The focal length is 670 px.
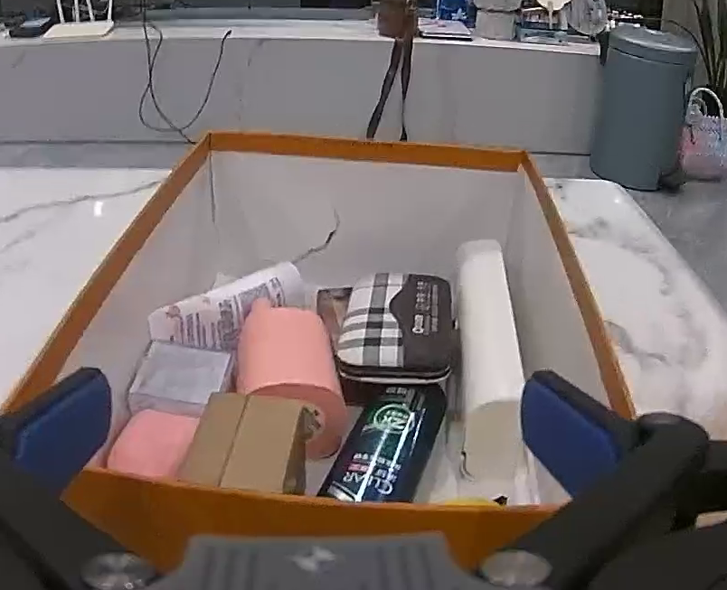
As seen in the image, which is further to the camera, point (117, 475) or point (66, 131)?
point (66, 131)

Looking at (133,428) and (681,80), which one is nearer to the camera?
(133,428)

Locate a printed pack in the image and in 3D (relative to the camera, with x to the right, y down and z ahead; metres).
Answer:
(231, 304), at (-0.076, 0.006, 0.386)

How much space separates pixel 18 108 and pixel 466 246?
172.5cm

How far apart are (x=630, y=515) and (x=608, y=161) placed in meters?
1.79

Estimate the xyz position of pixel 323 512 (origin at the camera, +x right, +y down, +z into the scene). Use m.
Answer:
(-0.011, 0.062, 0.186)

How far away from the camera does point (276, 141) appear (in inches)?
16.90

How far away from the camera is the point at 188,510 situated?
19.0 centimetres

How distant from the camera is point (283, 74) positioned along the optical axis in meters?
1.71

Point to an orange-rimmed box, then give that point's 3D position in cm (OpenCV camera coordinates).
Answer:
[371, 148], at (0.5, -9.3, 42.9)

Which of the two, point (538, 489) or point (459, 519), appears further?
point (538, 489)

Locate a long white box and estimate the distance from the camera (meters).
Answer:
(488, 331), 0.344 meters

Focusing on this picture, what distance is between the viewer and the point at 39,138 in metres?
1.76

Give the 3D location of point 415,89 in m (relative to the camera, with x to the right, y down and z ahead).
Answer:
(0.142, -0.542, 1.747)

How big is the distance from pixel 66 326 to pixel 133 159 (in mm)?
1566

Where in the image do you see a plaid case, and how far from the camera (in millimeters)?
(398,326), 362 millimeters

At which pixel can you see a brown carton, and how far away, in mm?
[244,444], 276 mm

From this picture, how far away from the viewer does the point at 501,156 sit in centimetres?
42.7

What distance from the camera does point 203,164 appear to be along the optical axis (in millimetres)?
420

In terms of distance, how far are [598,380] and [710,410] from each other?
7.17 inches

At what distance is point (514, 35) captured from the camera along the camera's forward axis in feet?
5.80

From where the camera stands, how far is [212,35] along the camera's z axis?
5.452 ft

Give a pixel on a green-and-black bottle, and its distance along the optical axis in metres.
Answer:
(389,444), 0.315 metres
